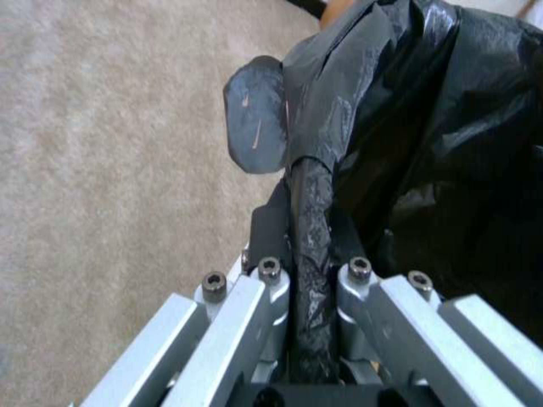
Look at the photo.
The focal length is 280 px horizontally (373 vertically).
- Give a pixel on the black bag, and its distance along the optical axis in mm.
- (310,226), 95 mm
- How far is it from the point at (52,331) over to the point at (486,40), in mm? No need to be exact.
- About 520 mm.
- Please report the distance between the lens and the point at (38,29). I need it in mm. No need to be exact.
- About 540 mm.
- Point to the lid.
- Not visible.
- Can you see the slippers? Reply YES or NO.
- NO.
